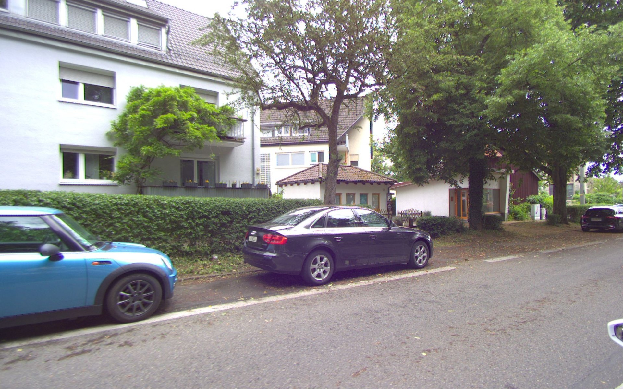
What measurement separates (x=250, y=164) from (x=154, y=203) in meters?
9.30

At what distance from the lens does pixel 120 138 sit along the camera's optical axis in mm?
11965

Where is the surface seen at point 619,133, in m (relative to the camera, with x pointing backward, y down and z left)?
(-17.33, -3.29, -16.58)

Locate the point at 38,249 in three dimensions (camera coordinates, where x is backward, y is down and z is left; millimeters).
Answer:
(-3358, 533, 2899)

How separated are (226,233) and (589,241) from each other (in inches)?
512

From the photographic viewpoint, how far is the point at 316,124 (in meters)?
11.7

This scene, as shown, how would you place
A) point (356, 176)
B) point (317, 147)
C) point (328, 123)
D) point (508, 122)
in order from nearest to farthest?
point (328, 123), point (508, 122), point (356, 176), point (317, 147)

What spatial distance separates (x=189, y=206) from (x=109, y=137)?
25.4ft

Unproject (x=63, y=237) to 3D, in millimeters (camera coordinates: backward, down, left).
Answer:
(-3711, 457, 2910)

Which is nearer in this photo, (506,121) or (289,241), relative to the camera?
(289,241)

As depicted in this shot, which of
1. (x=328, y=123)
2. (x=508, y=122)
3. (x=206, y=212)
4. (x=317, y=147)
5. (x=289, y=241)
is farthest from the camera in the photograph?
(x=317, y=147)

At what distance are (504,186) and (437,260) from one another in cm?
2275

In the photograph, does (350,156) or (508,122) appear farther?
(350,156)

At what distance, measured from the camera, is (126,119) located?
36.0 ft

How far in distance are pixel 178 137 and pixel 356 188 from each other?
11532 millimetres

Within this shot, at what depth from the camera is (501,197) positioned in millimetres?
26712

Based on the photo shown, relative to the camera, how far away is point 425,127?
616 inches

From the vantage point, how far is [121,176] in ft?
37.3

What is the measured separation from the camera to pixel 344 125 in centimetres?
1102

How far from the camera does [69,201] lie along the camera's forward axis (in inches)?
228

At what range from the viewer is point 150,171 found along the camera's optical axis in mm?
11451

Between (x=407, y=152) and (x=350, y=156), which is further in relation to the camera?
(x=350, y=156)

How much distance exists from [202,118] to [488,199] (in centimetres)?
3116
